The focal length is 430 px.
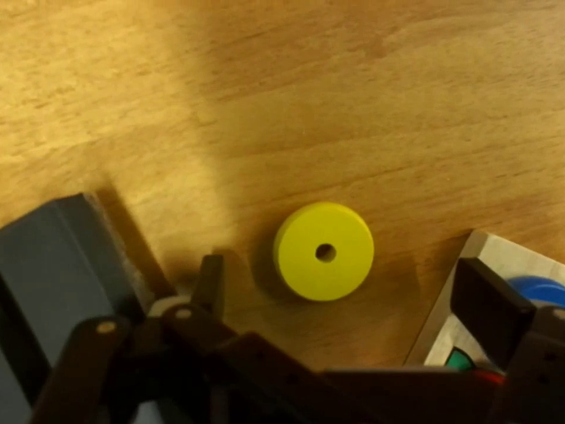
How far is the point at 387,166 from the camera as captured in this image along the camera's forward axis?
6.57 inches

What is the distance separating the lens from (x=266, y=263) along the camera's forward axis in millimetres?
168

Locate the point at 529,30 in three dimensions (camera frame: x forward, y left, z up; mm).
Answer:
(164, -91, 66)

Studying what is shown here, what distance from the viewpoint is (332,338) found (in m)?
0.177

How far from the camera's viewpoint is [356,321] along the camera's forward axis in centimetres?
17.7

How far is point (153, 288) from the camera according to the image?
164 mm

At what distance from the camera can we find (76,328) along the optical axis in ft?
0.342

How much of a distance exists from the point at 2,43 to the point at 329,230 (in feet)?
0.426

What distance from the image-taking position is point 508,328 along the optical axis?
0.130m

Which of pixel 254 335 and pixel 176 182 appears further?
pixel 176 182

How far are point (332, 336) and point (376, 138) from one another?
0.081m

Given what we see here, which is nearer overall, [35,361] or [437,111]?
[35,361]

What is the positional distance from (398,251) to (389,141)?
4.4 centimetres

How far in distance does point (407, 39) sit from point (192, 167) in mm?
91

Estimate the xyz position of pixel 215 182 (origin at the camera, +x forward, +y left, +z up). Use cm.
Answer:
(16.0, 2.5, 1.1)

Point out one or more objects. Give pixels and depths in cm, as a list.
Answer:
- desk (163, 95): 15.2 cm
- curved black track (57, 277): 12.7 cm

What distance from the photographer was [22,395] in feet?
0.419
